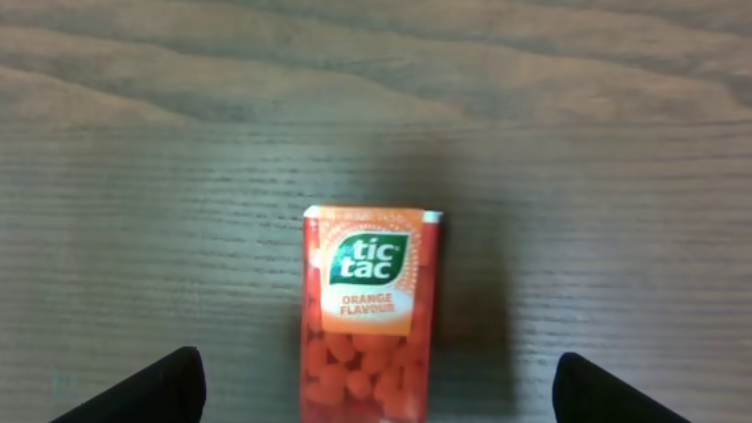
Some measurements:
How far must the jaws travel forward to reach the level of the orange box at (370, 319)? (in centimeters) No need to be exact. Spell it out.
two centimetres
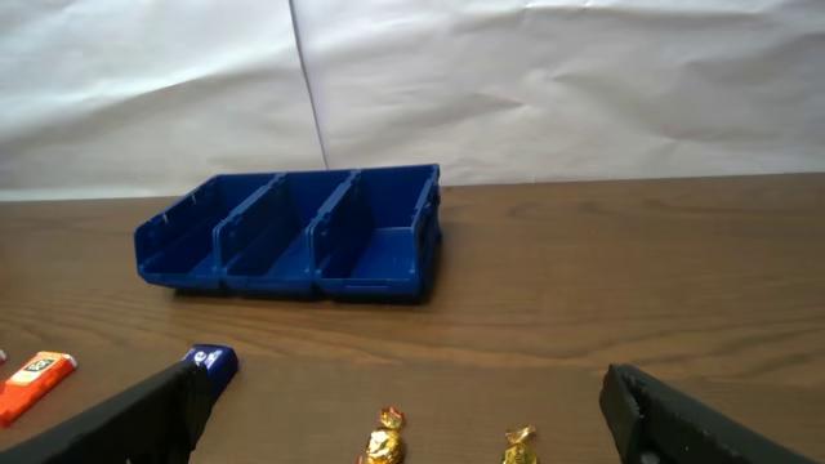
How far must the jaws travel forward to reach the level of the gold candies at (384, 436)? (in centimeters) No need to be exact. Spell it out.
ten centimetres
